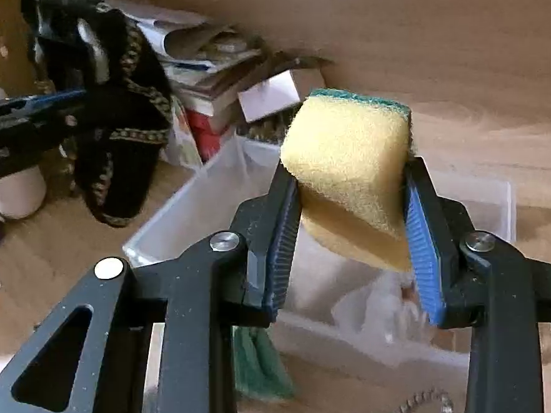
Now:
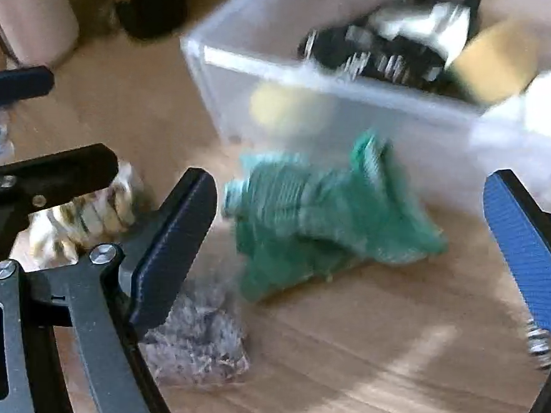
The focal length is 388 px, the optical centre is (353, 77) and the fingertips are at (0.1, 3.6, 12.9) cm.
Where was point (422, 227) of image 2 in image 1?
[283, 382]
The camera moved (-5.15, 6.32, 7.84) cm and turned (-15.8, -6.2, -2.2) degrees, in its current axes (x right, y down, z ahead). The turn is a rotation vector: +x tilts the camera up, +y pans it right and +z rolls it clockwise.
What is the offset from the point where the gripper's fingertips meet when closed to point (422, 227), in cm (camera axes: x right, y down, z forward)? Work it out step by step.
Same point in image 1: (283, 382)
Lens distortion: too large to triangulate
Depth by eye ≈ 13.4 cm
Right of the camera ≈ 2.5 cm
Down from the camera ≈ 5.5 cm
Offset = (right, down, depth) - fingertips = (2.5, 5.5, 13.4) - (0.1, 3.6, 12.9) = (2.4, 1.9, 0.5) cm
Between the fingers? no
